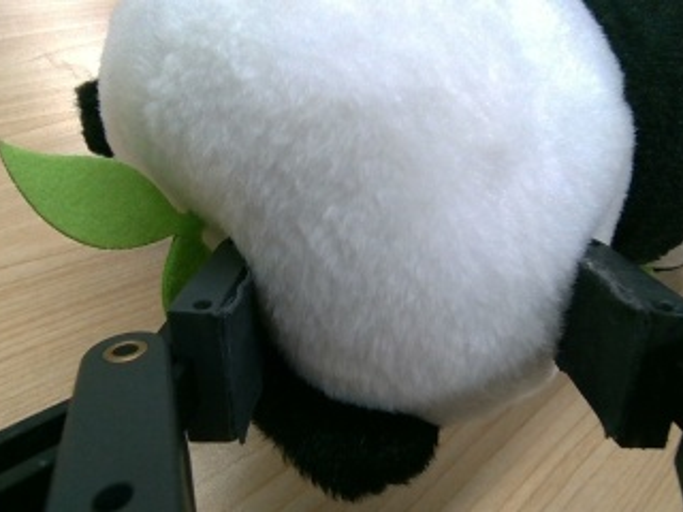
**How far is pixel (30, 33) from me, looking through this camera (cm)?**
23.6 cm

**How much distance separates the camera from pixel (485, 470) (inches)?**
5.4 in

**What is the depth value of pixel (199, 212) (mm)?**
92 mm

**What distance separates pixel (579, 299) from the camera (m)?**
0.081 m

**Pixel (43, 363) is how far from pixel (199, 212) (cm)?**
8.4 cm

